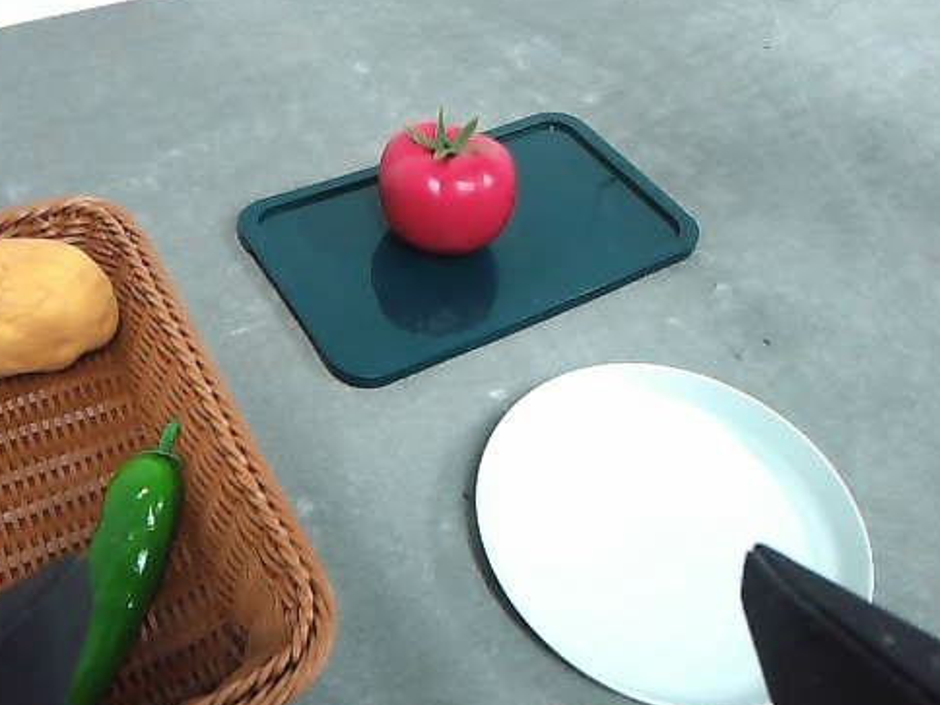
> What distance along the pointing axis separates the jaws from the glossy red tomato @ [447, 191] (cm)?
Approx. 40.1 cm.
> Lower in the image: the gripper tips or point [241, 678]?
Point [241, 678].
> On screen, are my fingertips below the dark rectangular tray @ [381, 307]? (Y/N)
Y.
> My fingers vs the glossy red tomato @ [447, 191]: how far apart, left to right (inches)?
Right by 0.6 in.
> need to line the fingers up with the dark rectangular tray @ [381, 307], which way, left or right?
Left.
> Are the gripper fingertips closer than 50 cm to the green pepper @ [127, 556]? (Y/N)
Y.
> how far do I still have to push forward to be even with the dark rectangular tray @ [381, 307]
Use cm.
Approx. 38.8 cm.
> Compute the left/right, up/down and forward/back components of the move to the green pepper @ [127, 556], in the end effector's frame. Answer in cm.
Left by 12.1 cm, then down by 13.0 cm, then forward by 20.6 cm.
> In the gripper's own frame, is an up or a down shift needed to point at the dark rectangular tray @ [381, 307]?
Down.
